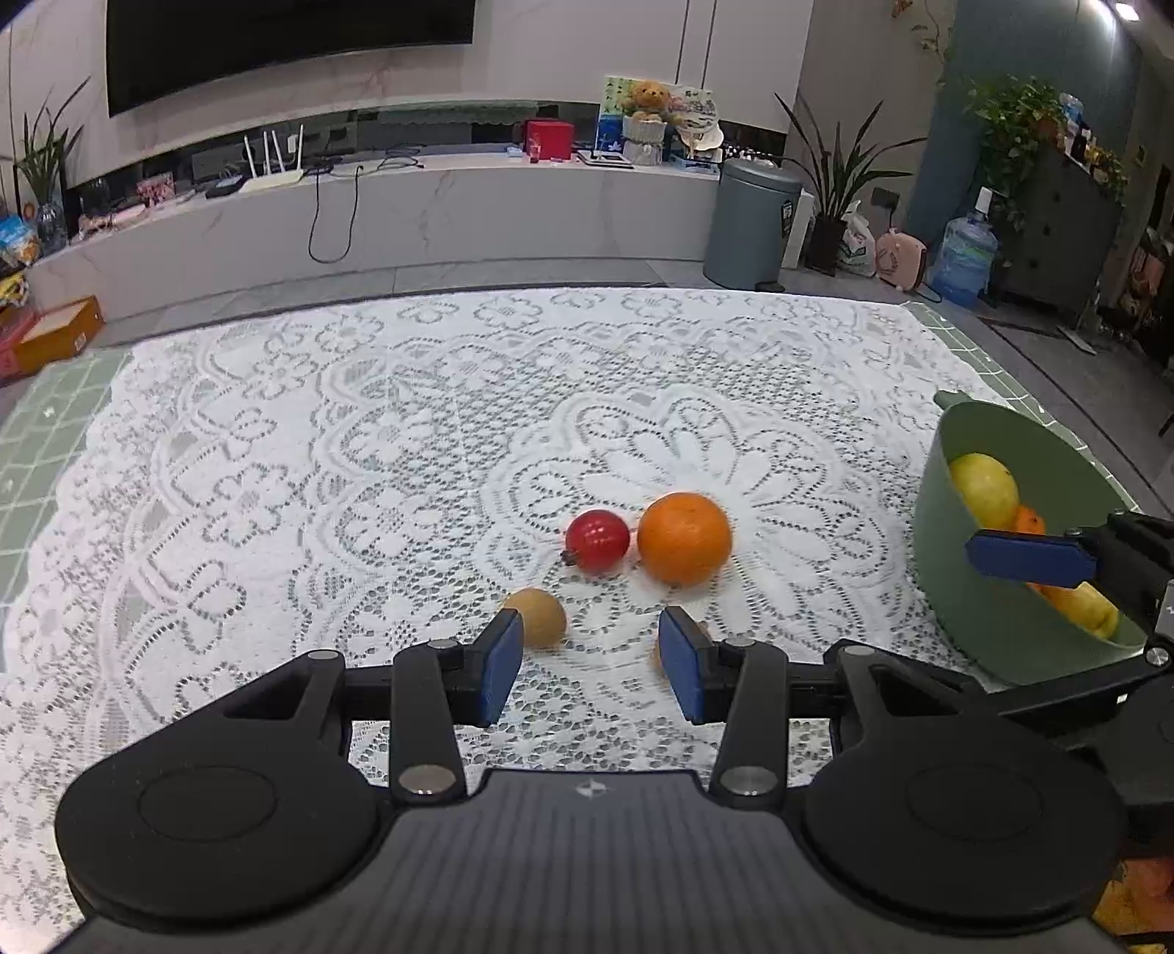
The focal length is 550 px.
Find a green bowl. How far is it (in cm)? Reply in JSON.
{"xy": [996, 621], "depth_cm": 20.8}
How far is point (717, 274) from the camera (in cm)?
164.0
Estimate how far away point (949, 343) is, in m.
0.570
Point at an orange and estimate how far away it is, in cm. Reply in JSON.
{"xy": [682, 538], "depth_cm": 25.4}
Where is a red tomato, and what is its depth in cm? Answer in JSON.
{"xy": [596, 534], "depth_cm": 26.3}
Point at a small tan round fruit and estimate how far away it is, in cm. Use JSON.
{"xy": [544, 621], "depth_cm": 23.2}
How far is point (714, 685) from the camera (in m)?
0.099
